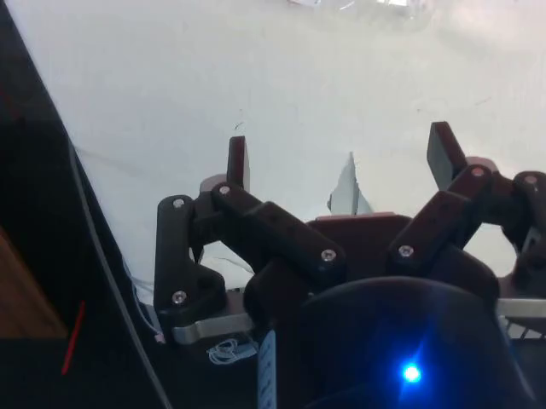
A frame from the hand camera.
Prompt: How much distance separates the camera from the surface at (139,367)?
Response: Depth: 117.3 cm.

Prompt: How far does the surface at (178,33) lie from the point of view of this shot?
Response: I'd say 57.1 cm.

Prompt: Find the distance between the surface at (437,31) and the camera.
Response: I'd say 56.3 cm.

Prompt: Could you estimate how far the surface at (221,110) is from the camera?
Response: The depth is 64.6 cm.

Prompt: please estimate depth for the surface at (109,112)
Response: Roughly 65.2 cm from the viewpoint.

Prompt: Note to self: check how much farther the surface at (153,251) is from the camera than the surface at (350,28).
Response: 29.6 cm more distance.

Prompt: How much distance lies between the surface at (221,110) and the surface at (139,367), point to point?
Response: About 74.9 cm.

